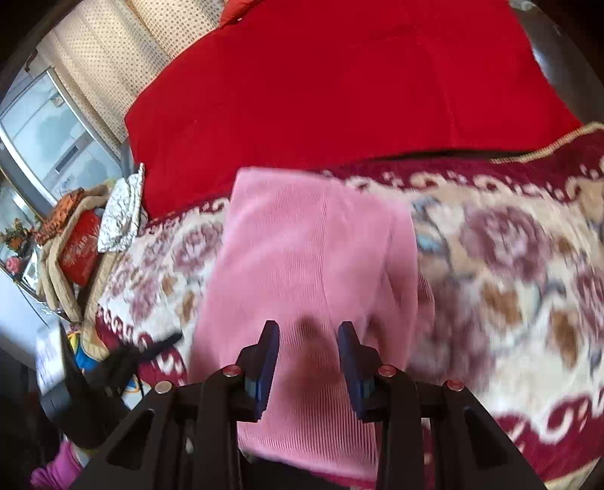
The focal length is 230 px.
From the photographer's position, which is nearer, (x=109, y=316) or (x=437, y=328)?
(x=437, y=328)

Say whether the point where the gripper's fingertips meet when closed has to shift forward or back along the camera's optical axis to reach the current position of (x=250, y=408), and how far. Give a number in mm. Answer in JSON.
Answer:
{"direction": "back", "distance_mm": 65}

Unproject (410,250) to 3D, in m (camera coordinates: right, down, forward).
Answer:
(0.084, -0.012, 0.174)

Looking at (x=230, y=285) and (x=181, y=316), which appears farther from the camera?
(x=181, y=316)

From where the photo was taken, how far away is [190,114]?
50.6 centimetres

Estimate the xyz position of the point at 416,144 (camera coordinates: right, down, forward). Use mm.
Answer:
(196, -216, 340)

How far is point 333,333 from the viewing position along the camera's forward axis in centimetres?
14.9

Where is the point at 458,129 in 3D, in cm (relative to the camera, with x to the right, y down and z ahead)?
(26.8, -24.1, 28.9)

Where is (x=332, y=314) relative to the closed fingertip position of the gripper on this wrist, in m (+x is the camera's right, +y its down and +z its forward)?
(0.017, -0.002, 0.028)

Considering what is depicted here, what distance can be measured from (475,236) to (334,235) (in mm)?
179

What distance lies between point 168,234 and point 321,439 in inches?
23.95

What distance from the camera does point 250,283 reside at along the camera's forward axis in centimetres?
19.3

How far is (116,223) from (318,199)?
83.3cm

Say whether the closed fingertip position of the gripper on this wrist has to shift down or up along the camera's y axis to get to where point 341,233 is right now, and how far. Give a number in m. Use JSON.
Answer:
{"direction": "up", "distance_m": 0.061}

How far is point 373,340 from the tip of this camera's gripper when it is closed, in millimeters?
52

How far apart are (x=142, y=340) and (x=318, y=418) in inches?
15.44

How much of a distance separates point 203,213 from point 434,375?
52.7cm

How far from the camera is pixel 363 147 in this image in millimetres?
387

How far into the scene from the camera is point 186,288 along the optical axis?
1.221 ft

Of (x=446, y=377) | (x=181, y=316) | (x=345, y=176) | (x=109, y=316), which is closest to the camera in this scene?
(x=446, y=377)

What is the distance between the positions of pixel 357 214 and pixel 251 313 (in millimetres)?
117

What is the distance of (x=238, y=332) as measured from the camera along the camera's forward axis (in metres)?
0.179

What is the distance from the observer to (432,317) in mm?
188

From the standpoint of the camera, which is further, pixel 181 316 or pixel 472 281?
pixel 181 316

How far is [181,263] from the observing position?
0.416 metres

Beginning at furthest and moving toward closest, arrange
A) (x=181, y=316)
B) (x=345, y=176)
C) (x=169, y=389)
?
(x=345, y=176) → (x=181, y=316) → (x=169, y=389)

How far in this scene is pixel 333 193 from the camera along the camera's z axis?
0.195 m
